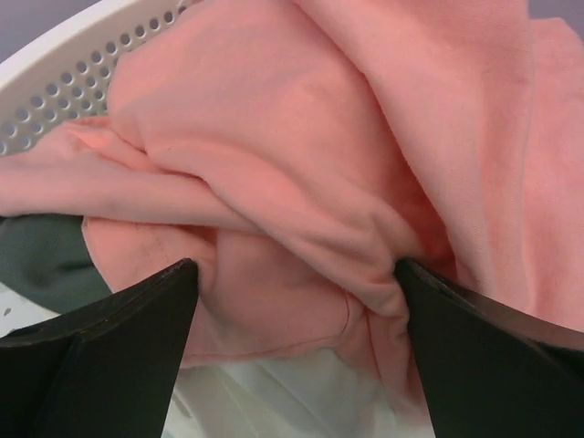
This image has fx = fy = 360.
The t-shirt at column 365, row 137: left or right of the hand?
Right
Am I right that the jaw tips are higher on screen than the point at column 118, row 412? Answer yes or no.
Yes
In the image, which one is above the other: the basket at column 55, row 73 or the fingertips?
The basket at column 55, row 73
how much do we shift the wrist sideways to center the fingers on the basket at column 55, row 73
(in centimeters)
14 centimeters to the left
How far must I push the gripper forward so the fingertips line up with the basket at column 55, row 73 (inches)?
Approximately 5 inches
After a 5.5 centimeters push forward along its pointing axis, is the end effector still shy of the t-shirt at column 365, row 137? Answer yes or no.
No
